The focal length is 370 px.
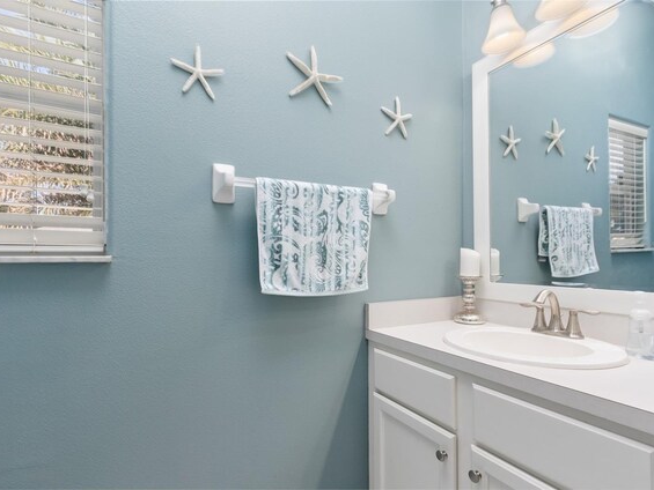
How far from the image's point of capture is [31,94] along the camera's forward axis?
92 cm

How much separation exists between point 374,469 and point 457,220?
1.03 metres

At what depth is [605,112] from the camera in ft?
3.83

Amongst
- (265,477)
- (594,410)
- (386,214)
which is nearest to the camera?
(594,410)

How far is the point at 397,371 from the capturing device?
3.86 ft

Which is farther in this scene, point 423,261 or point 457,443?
point 423,261

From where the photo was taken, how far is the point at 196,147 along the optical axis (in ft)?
3.49

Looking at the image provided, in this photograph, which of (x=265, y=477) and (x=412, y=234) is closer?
(x=265, y=477)

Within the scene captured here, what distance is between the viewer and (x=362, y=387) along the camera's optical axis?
1332 millimetres

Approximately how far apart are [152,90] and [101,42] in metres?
0.18

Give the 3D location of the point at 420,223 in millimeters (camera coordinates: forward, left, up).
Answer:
(1474, -376, 86)

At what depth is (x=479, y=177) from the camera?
5.00 ft

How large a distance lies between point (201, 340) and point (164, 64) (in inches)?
31.3

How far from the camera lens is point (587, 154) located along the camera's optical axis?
1201mm

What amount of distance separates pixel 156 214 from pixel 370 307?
2.54ft

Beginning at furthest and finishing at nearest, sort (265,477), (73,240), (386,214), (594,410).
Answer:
(386,214)
(265,477)
(73,240)
(594,410)

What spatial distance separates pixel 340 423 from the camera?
1289mm

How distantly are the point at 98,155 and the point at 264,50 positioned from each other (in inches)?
23.4

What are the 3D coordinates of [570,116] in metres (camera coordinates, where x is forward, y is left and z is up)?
(1.25, -0.82, 0.44)

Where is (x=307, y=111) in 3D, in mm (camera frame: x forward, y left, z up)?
(1242, 67, 454)

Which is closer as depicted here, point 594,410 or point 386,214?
point 594,410

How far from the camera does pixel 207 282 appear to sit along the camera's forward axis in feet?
3.53

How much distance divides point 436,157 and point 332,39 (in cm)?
62
